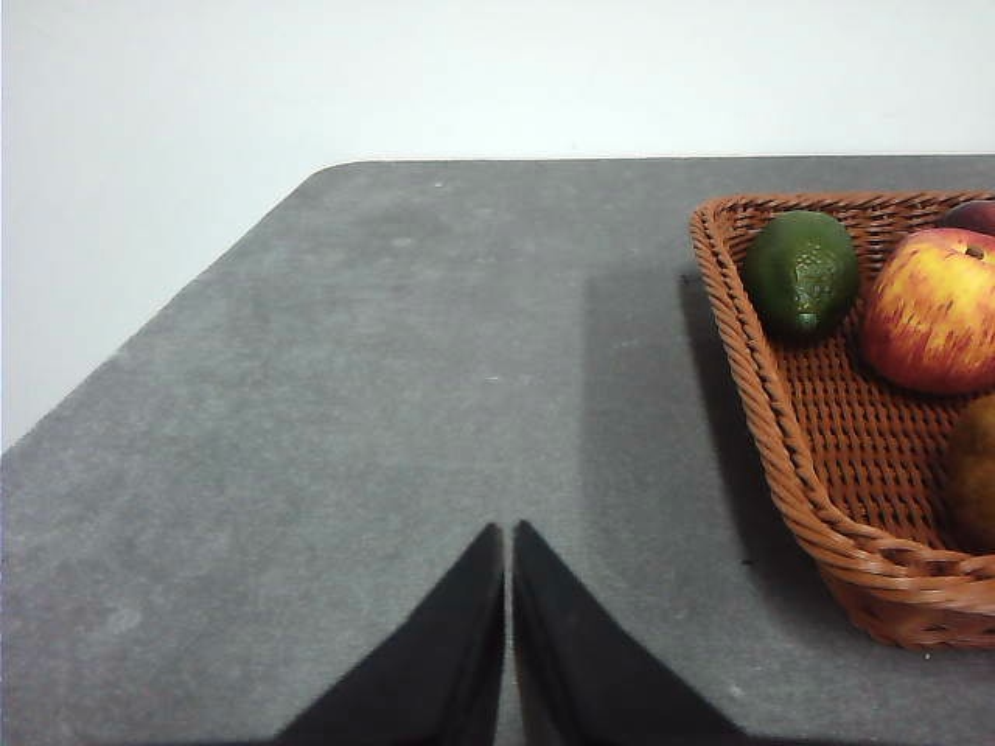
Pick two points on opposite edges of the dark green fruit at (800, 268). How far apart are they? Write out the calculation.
Physical size: about 7.0 cm
Edge pixels: (774, 216), (831, 330)
Size in the image = sqrt((831 - 774)^2 + (330 - 216)^2) = 127 px
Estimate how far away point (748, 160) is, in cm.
67.9
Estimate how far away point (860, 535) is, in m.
0.193
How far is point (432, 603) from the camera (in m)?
0.093
